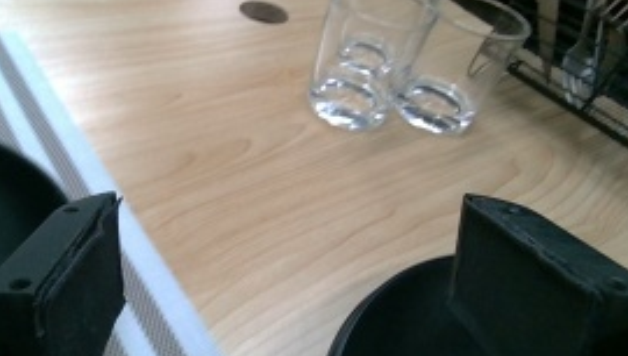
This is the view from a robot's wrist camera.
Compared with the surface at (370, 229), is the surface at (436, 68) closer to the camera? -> no
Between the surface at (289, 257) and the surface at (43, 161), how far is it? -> 15.2 cm
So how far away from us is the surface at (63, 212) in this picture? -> 8.5 cm
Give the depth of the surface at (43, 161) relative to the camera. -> 27.4 cm
